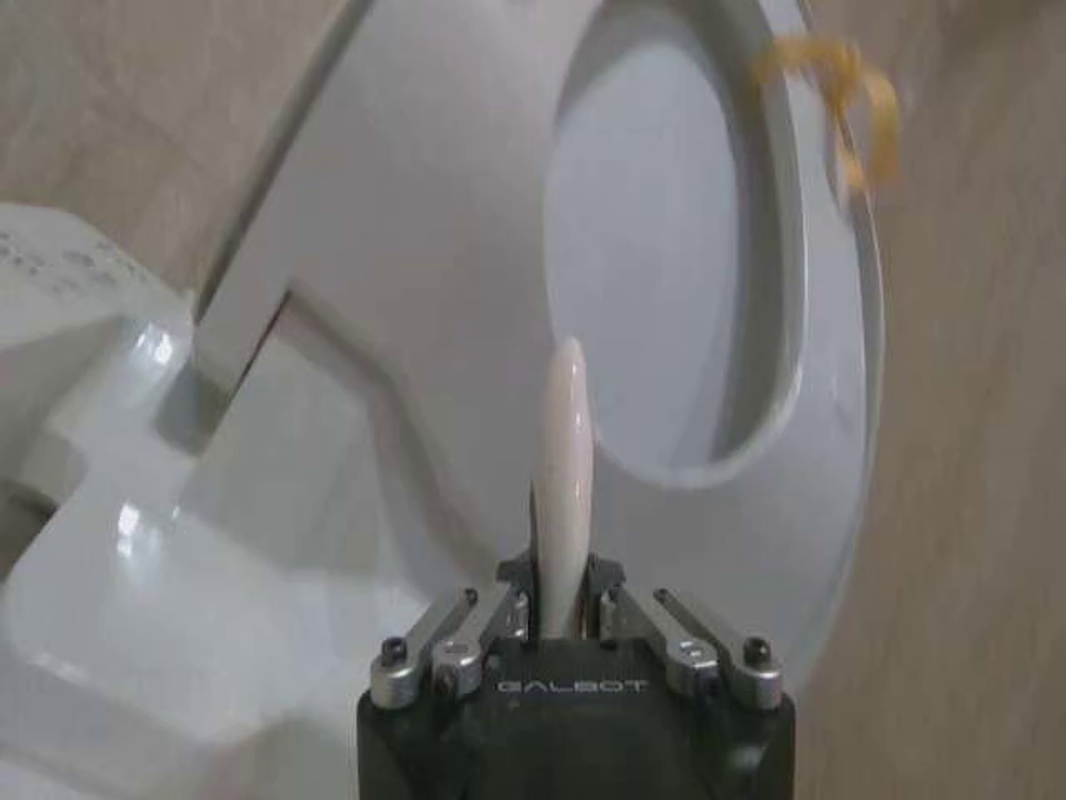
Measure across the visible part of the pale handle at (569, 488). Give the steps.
Physical span ≈ 2.1 cm
Edges: (532, 487), (591, 489)
Span in pixels = √((591 - 532)² + (489 - 487)²) = 59 px
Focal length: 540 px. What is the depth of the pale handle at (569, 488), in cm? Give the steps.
Depth = focal length · physical span / span in pixels = 540 · 2.1 / 59 = 19.2 cm
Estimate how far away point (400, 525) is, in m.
0.276
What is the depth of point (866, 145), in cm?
41.7
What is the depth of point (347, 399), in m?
0.254
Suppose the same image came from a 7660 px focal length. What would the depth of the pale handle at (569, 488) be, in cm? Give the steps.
Depth = focal length · physical span / span in pixels = 7660 · 2.1 / 59 = 272.6 cm
